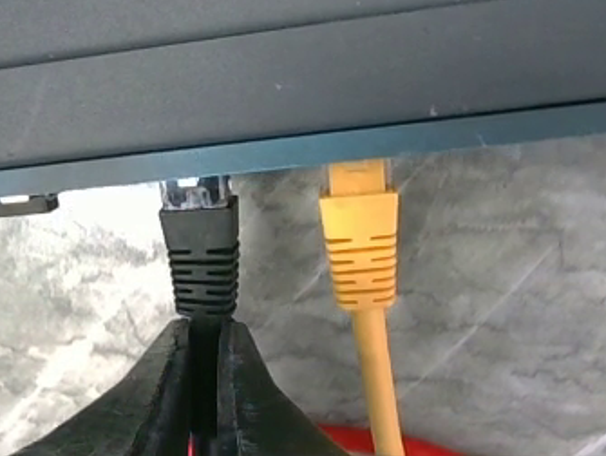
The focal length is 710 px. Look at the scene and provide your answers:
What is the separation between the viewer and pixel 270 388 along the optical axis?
0.106m

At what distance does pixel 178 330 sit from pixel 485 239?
68mm

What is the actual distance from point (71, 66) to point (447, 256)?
0.295 ft

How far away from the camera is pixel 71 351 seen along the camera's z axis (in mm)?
167

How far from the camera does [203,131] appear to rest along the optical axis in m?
0.106

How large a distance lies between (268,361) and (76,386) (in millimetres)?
48

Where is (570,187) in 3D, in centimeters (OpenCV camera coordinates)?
(5.5, -0.8, 15.2)

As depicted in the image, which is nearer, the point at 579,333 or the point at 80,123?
the point at 80,123

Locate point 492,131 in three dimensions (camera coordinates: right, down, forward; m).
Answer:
(0.027, -0.014, 0.106)

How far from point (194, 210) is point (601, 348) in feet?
0.323

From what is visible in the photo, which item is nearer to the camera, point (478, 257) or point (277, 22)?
point (277, 22)

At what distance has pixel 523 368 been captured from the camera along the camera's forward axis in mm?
164

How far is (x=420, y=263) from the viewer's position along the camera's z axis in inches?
6.22

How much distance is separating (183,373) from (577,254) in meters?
0.090

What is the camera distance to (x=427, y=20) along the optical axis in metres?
0.100

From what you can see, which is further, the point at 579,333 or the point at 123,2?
the point at 579,333

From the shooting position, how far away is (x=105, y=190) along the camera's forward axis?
0.156m

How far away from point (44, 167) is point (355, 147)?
0.159ft

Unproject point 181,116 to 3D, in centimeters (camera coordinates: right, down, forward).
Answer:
(-1.8, -1.7, 10.6)

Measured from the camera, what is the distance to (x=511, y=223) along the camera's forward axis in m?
0.155

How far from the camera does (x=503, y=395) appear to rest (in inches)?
6.53
